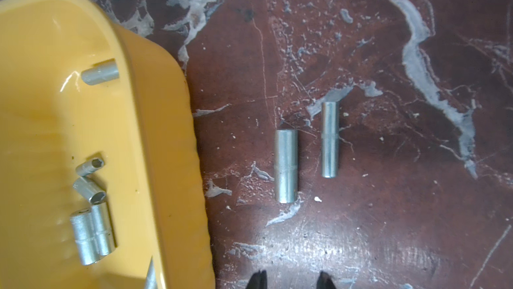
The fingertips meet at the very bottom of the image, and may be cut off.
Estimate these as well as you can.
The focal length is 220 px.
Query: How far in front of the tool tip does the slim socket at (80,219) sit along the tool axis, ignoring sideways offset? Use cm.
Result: 9.6
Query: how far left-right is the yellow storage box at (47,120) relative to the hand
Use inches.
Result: left: 8.6
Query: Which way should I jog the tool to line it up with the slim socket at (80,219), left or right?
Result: left
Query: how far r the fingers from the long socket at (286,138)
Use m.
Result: 0.083
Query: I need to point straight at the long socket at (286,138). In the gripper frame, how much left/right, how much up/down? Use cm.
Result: left: 0.3, up: 3.1
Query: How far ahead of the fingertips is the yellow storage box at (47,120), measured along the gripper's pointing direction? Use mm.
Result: 128
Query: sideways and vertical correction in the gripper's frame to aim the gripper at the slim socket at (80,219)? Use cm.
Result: left: 19.4, down: 5.3
